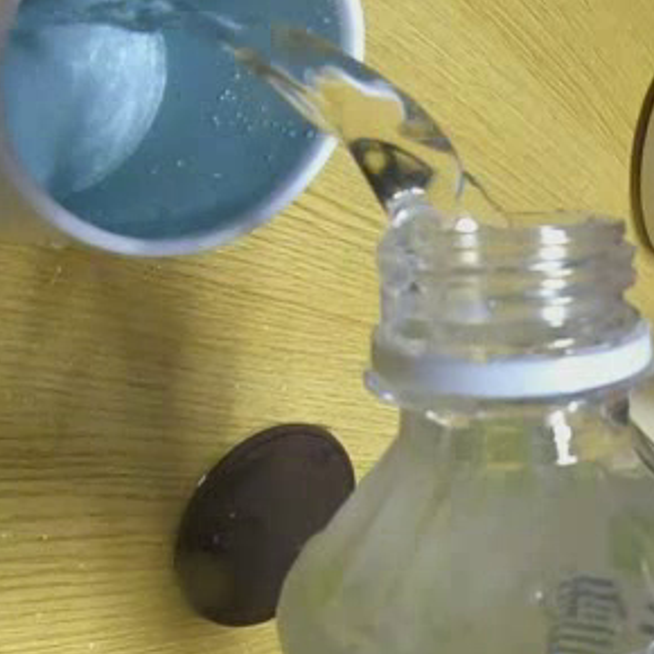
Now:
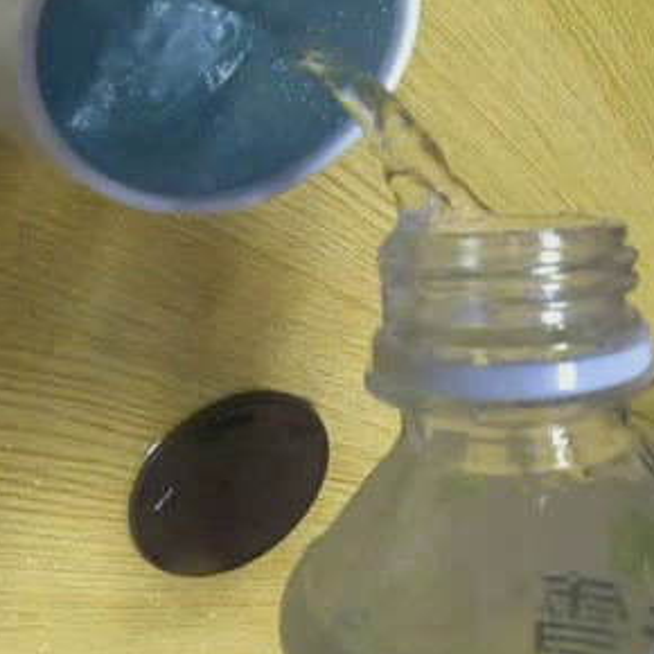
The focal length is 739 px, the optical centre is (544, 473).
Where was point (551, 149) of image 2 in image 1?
[491, 131]
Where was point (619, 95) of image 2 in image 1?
[540, 66]
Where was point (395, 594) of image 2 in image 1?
moved
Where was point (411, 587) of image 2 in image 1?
moved
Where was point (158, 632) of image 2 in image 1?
out of view
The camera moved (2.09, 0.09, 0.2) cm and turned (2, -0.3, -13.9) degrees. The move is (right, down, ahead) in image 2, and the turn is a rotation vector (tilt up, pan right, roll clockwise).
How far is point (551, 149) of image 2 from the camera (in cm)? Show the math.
In image 1: (491, 131)
Lens distortion: too large to triangulate
Depth ≈ 38.0 cm
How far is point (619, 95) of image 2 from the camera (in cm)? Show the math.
In image 1: (540, 66)
Lens distortion: too large to triangulate
Depth ≈ 38.8 cm
